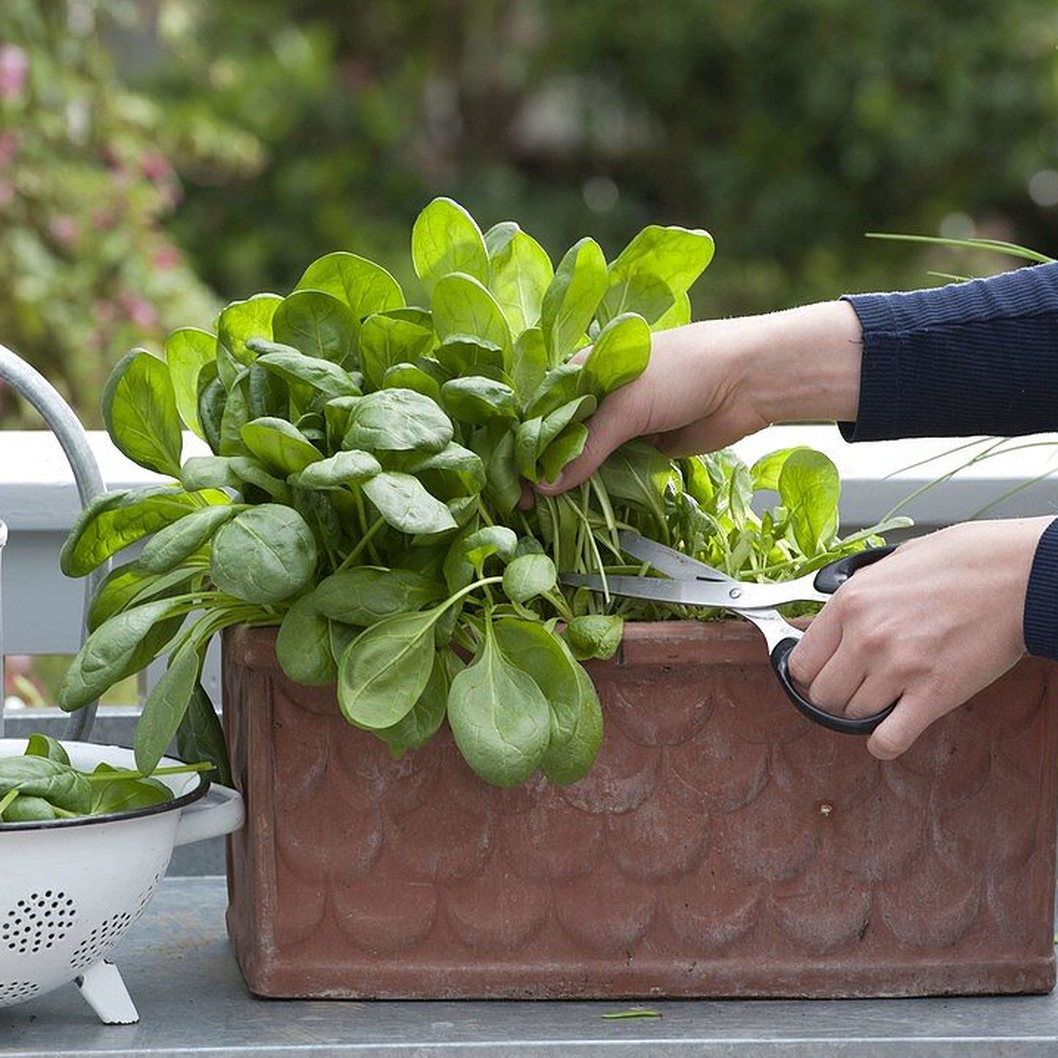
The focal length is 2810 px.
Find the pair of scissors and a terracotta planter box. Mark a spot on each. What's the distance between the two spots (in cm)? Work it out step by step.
Pair of scissors: pixel (744, 604), depth ≈ 140.3 cm
Terracotta planter box: pixel (644, 843), depth ≈ 143.2 cm
Difference in the image plane ≈ 13.2 cm
Depth difference = 143.2 - 140.3 = 2.9 cm
Total distance = sqrt(difference in the image plane^2 + depth difference^2) = sqrt(13.2^2 + 2.9^2) = 13.5 cm
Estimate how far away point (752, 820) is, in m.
1.435
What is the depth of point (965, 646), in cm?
136.0
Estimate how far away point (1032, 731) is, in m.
1.444
